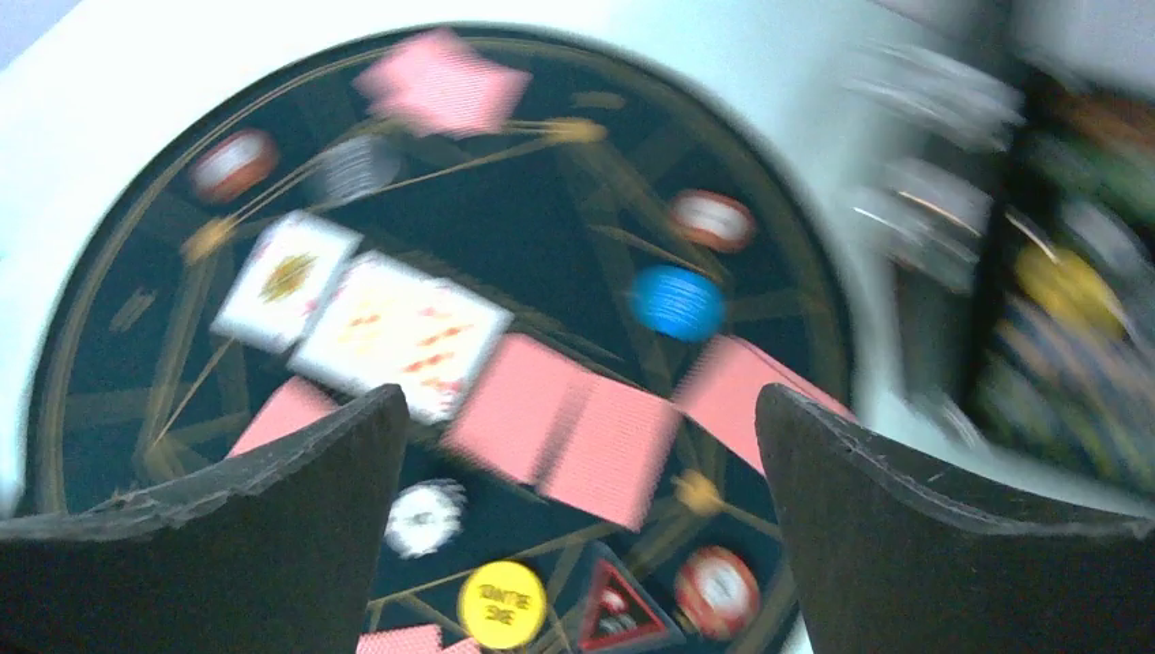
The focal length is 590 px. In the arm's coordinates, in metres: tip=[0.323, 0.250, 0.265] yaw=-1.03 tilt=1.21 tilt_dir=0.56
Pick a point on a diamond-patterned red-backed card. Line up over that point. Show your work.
Diamond-patterned red-backed card: pixel (612, 459)
Going straight down, the gripper lands at: (604, 479)
Offset right in the picture ≈ 0.005 m
Offset up in the picture ≈ 0.012 m
Picture right, in the arm's axes = (cos(yaw), sin(yaw)) = (cos(-1.03), sin(-1.03)) = (0.515, -0.857)
Picture up, in the arm's axes = (-sin(yaw), cos(yaw)) = (0.857, 0.515)
Move = offset right * picture right + offset up * picture up = 0.005 * (0.515, -0.857) + 0.012 * (0.857, 0.515) = (0.013, 0.002) m
Goal = tip + move = (0.323, 0.250) + (0.013, 0.002) = (0.336, 0.252) m
Distance to move = sqrt(0.013^2 + 0.002^2) = 0.013 m
Already lined up (within 0.02 m)? 0.013 < 0.02, so yes
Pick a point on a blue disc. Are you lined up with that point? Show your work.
Blue disc: pixel (680, 303)
Going straight down, the gripper lands at: (604, 479)
Offset right in the picture ≈ 0.056 m
Offset up in the picture ≈ 0.122 m
Picture right, in the arm's axes = (cos(yaw), sin(yaw)) = (cos(-1.03), sin(-1.03)) = (0.515, -0.857)
Picture up, in the arm's axes = (-sin(yaw), cos(yaw)) = (0.857, 0.515)
Move = offset right * picture right + offset up * picture up = 0.056 * (0.515, -0.857) + 0.122 * (0.857, 0.515) = (0.133, 0.015) m
Goal = tip + move = (0.323, 0.250) + (0.133, 0.015) = (0.456, 0.265) m
Distance to move = sqrt(0.133^2 + 0.015^2) = 0.134 m
Lined up (within 0.02 m)? 0.134 >= 0.02, so no
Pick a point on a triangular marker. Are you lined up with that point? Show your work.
Triangular marker: pixel (627, 626)
Going straight down, the gripper lands at: (604, 479)
Offset right in the picture ≈ 0.013 m
Offset up in the picture ≈ -0.089 m
Picture right, in the arm's axes = (cos(yaw), sin(yaw)) = (cos(-1.03), sin(-1.03)) = (0.515, -0.857)
Picture up, in the arm's axes = (-sin(yaw), cos(yaw)) = (0.857, 0.515)
Move = offset right * picture right + offset up * picture up = 0.013 * (0.515, -0.857) + (-0.089) * (0.857, 0.515) = (-0.070, -0.057) m
Goal = tip + move = (0.323, 0.250) + (-0.070, -0.057) = (0.253, 0.193) m
Distance to move = sqrt((-0.070)^2 + (-0.057)^2) = 0.090 m
Lined up (within 0.02 m)? 0.090 >= 0.02, so no
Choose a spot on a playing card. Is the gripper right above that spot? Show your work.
Playing card: pixel (303, 251)
Going straight down, the gripper lands at: (604, 479)
Offset right in the picture ≈ -0.227 m
Offset up in the picture ≈ 0.168 m
Picture right, in the arm's axes = (cos(yaw), sin(yaw)) = (cos(-1.03), sin(-1.03)) = (0.515, -0.857)
Picture up, in the arm's axes = (-sin(yaw), cos(yaw)) = (0.857, 0.515)
Move = offset right * picture right + offset up * picture up = -0.227 * (0.515, -0.857) + 0.168 * (0.857, 0.515) = (0.027, 0.281) m
Goal = tip + move = (0.323, 0.250) + (0.027, 0.281) = (0.350, 0.531) m
Distance to move = sqrt(0.027^2 + 0.281^2) = 0.282 m
Lined up (within 0.02 m)? 0.282 >= 0.02, so no
